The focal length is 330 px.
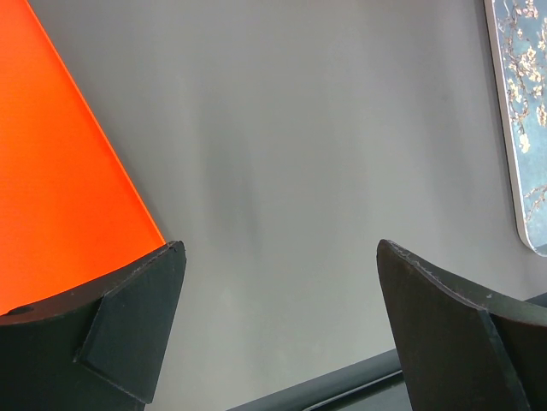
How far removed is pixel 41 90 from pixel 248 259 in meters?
0.217

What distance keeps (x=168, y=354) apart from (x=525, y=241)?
18.44 inches

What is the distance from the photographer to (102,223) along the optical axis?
269mm

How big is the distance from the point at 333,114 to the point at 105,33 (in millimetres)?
221

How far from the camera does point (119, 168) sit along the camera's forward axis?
0.273 metres

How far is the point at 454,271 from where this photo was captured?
411 millimetres

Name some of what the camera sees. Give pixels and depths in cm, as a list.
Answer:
- worktop [299,171]: 33.6 cm

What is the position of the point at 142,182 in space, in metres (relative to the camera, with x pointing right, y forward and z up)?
(-0.115, 0.283, 0.020)

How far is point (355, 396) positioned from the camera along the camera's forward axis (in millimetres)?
359

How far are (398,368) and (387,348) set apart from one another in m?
0.034

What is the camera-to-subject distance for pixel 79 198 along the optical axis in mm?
263

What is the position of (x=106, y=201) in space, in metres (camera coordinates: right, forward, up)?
(-0.139, 0.270, 0.004)

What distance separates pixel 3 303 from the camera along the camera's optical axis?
244 millimetres

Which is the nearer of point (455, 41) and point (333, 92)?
point (333, 92)

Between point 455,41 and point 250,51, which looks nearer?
point 250,51

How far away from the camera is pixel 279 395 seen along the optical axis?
0.328 meters

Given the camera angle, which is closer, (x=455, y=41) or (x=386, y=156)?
(x=386, y=156)

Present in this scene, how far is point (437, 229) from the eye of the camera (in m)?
0.400
